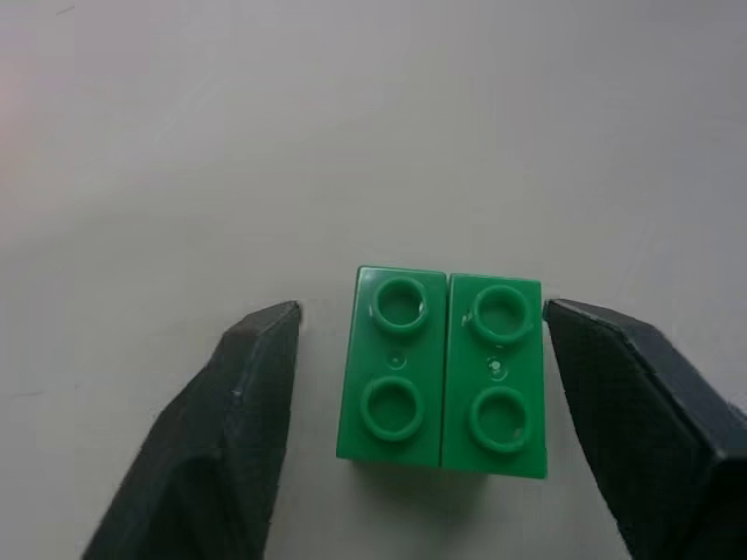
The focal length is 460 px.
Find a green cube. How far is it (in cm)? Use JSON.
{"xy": [392, 393], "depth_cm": 8.3}
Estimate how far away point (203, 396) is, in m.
0.064
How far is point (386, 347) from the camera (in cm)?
8.6
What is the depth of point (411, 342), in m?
0.086
